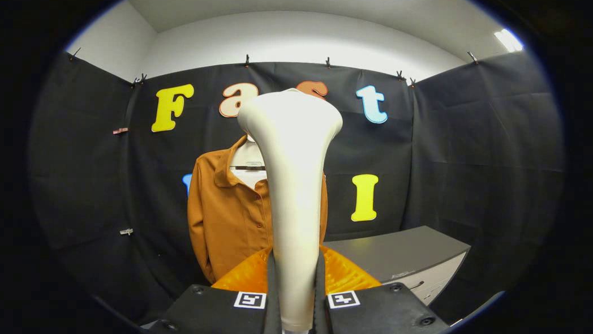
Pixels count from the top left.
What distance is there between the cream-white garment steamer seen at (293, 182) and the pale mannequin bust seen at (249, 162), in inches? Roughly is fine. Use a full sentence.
The vector from the cream-white garment steamer seen at (293, 182) to the pale mannequin bust seen at (249, 162) has a length of 17 in.

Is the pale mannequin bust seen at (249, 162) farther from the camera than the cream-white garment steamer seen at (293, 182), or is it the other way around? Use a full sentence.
For the pale mannequin bust seen at (249, 162) versus the cream-white garment steamer seen at (293, 182), the deeper object is the pale mannequin bust.

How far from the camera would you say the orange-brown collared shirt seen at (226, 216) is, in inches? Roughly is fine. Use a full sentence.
The camera depth at the orange-brown collared shirt seen at (226, 216) is 20 in.

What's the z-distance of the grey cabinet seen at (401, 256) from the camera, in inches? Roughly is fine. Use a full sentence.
Looking through the camera, the grey cabinet seen at (401, 256) is about 18 in away.

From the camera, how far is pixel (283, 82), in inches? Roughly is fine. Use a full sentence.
Relative to the camera, pixel (283, 82) sits at a depth of 38 in.

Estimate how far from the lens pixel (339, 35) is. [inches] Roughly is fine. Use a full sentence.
Relative to the camera, pixel (339, 35) sits at a depth of 43 in.

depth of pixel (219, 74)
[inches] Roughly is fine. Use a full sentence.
The distance between the lens and pixel (219, 74) is 36 in.

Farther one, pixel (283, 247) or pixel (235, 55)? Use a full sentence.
Seen from the camera, of pixel (283, 247) and pixel (235, 55) the further one is pixel (235, 55).

